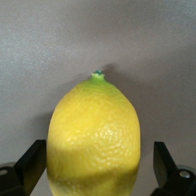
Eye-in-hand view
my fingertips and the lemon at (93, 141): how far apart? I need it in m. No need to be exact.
approximately 0.06 m

